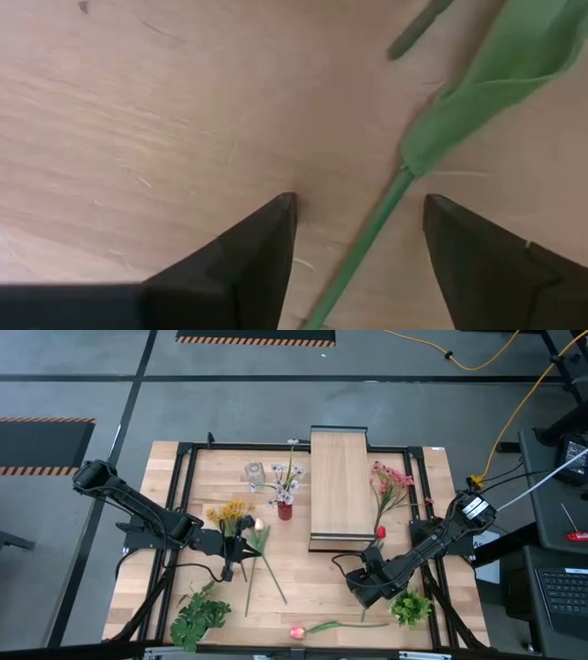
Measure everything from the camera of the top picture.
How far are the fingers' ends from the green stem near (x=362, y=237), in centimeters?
1.0 centimeters
